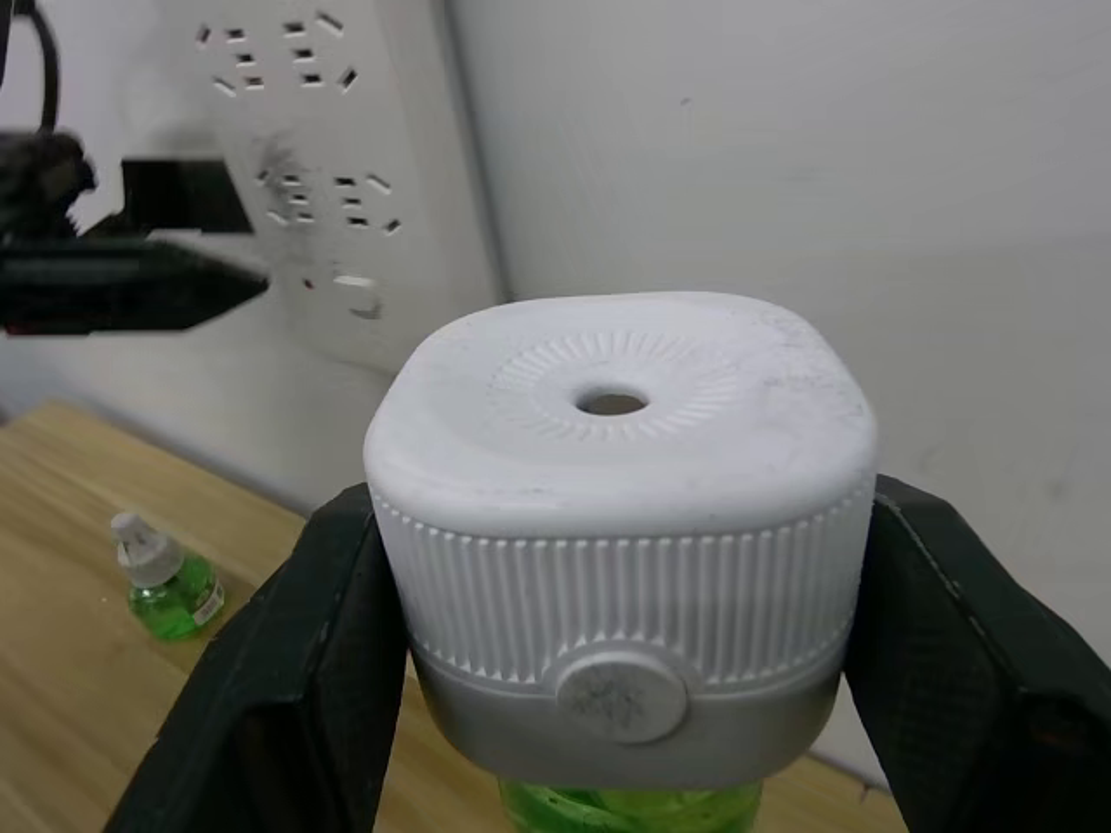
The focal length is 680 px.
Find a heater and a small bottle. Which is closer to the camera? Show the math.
Heater: at (618, 505), depth ≈ 6.1 cm
Small bottle: at (157, 575), depth ≈ 35.6 cm
Depths: 6.1 < 35.6
Closer: heater
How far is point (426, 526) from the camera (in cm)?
6.6
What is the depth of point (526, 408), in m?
0.08
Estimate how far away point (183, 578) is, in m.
0.37
